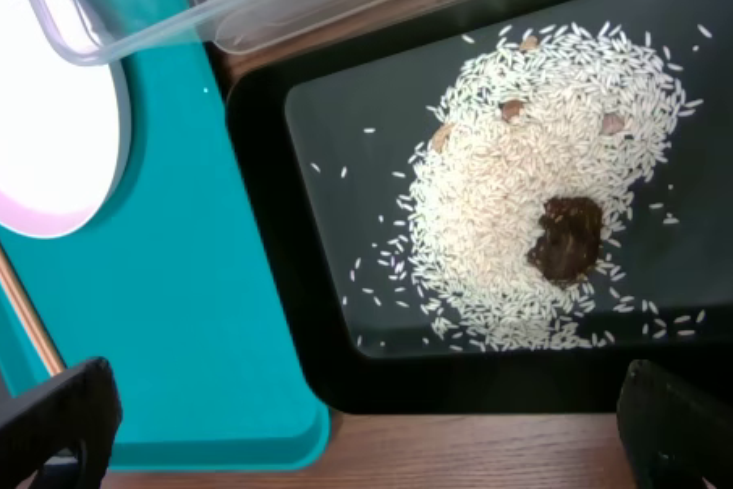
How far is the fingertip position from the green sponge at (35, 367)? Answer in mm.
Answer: I can't find the green sponge in this picture.
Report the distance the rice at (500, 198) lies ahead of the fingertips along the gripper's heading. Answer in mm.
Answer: About 166mm
